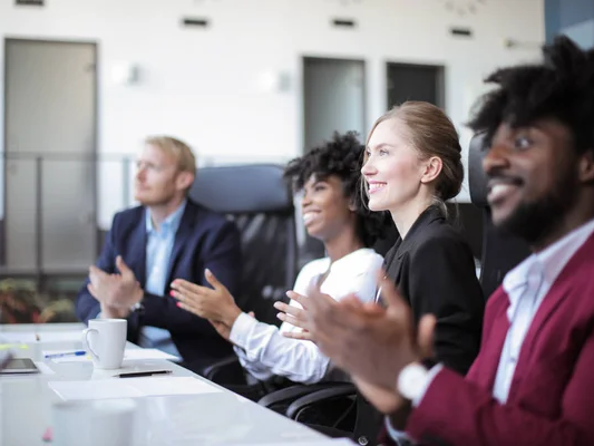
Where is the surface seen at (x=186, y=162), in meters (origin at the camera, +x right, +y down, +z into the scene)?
(-0.43, -0.24, 3.15)

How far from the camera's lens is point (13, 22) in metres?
7.04

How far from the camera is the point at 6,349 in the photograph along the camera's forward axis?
1945 millimetres

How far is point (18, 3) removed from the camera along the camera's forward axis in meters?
7.06

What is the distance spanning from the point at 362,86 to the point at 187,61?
1727 millimetres

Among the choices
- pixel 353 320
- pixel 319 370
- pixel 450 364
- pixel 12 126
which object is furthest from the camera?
pixel 12 126

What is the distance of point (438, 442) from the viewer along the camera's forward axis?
0.94 m

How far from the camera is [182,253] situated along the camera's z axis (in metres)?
2.92

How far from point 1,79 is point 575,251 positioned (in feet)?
22.0

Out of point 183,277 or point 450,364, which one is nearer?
point 450,364

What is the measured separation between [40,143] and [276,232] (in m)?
4.35

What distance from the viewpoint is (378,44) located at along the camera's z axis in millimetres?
8072

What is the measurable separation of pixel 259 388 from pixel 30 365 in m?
0.81

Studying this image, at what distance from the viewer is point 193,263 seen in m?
2.92

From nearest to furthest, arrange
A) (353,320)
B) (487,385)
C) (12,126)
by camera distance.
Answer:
(353,320) < (487,385) < (12,126)

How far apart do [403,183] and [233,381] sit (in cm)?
100

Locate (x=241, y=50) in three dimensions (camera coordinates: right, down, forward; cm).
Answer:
(-53, -162, 765)

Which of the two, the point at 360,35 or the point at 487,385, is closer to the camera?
the point at 487,385

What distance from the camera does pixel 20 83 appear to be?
22.9ft

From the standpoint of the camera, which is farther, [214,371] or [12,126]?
[12,126]

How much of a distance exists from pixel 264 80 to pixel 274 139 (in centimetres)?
56

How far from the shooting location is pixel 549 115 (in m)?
1.07

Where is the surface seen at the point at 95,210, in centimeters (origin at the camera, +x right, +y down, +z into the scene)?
(-161, -10, 647)
